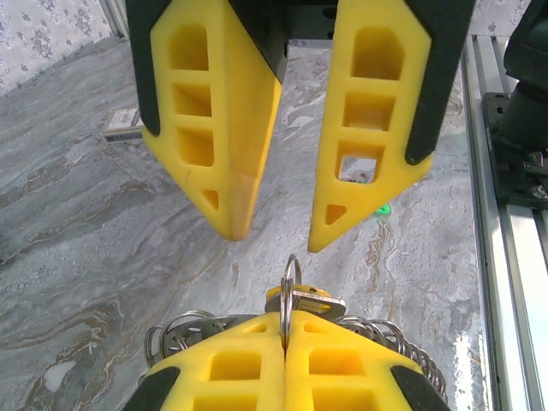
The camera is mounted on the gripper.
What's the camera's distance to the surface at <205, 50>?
8.4 cm
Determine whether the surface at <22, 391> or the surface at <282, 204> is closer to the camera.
The surface at <22, 391>
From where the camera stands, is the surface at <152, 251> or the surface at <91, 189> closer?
The surface at <152, 251>
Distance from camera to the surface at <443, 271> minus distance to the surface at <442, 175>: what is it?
-7.6 cm
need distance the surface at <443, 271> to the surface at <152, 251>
25.8 cm
